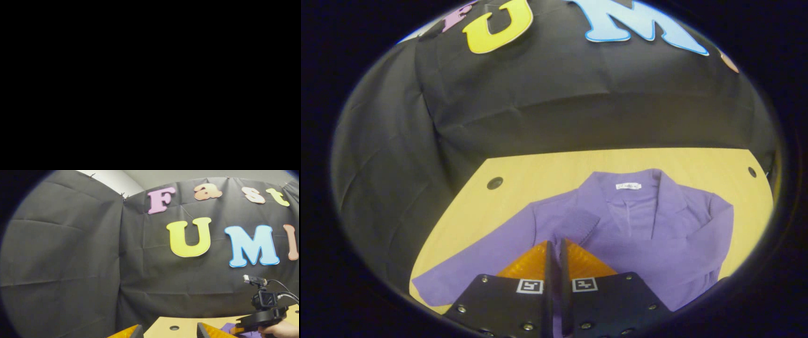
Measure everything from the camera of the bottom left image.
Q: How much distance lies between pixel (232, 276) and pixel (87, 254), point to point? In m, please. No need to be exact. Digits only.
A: 1.03
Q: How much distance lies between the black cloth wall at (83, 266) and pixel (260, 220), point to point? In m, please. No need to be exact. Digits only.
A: 1.35
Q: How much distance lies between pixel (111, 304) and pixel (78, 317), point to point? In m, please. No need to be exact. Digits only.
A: 0.35
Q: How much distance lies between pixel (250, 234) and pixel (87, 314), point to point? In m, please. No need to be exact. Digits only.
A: 1.28
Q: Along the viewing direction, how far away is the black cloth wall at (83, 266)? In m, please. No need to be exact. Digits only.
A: 0.75
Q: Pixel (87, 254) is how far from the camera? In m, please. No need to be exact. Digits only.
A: 0.80
